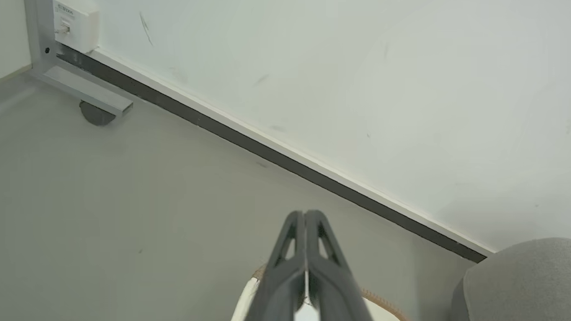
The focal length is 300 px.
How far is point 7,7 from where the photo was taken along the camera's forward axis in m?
0.505

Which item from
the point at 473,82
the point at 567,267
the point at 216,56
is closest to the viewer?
the point at 567,267

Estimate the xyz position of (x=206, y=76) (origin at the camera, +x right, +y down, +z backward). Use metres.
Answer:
(-0.179, -0.190, -0.726)

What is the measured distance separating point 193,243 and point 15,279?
0.851 ft

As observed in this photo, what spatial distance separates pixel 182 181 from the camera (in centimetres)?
66.0

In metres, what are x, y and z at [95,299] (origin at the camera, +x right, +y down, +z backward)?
(-0.285, 0.207, -0.437)

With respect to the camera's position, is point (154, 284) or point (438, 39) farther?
point (438, 39)

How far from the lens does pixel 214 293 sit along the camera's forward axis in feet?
1.683

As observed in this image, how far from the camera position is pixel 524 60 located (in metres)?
0.566

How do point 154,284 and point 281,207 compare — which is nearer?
point 154,284

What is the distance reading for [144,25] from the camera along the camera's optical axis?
0.689 meters

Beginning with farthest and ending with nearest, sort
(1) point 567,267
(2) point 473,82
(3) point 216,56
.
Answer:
(3) point 216,56, (2) point 473,82, (1) point 567,267

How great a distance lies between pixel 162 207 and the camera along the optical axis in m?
0.595

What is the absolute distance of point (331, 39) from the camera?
2.050 ft

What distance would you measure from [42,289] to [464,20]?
2.679 ft

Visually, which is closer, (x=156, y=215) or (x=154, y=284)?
(x=154, y=284)

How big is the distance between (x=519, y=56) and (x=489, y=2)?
12.2 cm

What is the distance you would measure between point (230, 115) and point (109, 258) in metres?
0.420

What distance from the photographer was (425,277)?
75.0 cm

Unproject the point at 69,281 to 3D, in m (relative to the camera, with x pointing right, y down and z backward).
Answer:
(-0.325, 0.181, -0.441)

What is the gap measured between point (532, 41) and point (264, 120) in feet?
1.838

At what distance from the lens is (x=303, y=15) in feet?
2.010

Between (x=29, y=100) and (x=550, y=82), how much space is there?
105.4 centimetres
